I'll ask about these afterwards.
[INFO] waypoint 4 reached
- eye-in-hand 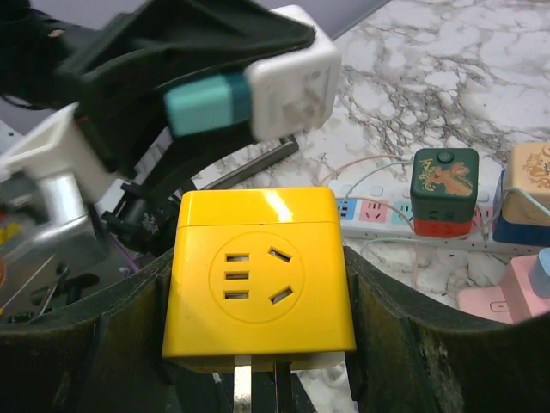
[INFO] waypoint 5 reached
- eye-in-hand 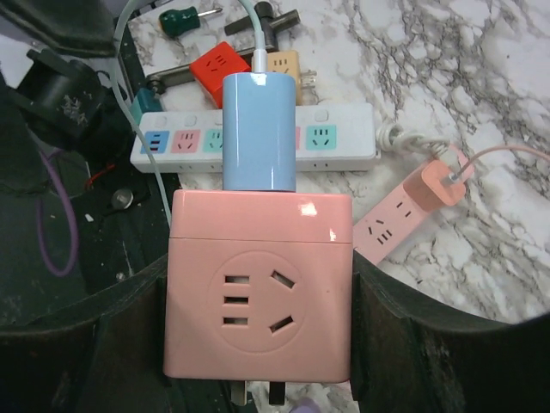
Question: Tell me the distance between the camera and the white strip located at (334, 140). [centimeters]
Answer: Approximately 38.6cm.

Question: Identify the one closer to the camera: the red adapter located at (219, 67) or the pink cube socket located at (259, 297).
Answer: The pink cube socket.

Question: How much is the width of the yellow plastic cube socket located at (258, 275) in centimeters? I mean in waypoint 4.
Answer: Approximately 5.7cm.

